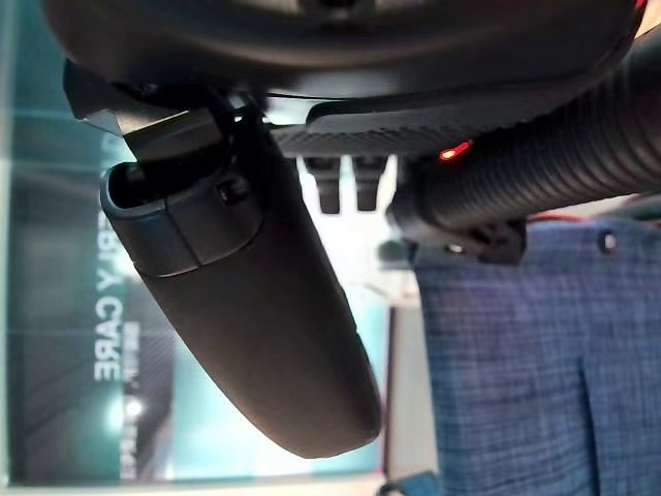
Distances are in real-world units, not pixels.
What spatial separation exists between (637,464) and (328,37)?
11.66 inches

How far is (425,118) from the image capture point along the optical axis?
0.186 feet

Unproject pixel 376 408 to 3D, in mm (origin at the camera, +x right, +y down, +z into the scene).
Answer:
(13, 39, 81)

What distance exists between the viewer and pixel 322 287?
6.6 centimetres

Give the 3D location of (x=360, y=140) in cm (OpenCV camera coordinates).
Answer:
(0.8, -2.7, 7.2)

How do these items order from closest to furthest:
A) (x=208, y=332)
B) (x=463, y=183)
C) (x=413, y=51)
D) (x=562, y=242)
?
1. (x=413, y=51)
2. (x=208, y=332)
3. (x=463, y=183)
4. (x=562, y=242)

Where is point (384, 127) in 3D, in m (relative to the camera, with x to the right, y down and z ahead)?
(0.011, -0.026, 0.062)

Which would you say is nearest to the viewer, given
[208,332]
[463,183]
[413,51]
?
[413,51]

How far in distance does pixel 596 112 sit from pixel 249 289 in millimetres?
88

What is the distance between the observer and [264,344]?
0.215ft

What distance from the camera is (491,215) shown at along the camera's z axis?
11.0cm

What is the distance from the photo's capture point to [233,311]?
6.1 cm

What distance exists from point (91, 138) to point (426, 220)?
163.2cm

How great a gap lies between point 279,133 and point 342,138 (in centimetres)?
1.4

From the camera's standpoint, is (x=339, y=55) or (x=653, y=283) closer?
(x=339, y=55)

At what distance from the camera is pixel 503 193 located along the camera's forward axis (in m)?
0.10

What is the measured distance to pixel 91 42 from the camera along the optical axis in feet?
0.14

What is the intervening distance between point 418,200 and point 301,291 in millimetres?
84

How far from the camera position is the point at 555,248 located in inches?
8.12

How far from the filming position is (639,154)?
6.8cm

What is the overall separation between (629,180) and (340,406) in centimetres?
8.9

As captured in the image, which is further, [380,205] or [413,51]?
[380,205]

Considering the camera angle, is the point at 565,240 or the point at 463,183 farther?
the point at 565,240
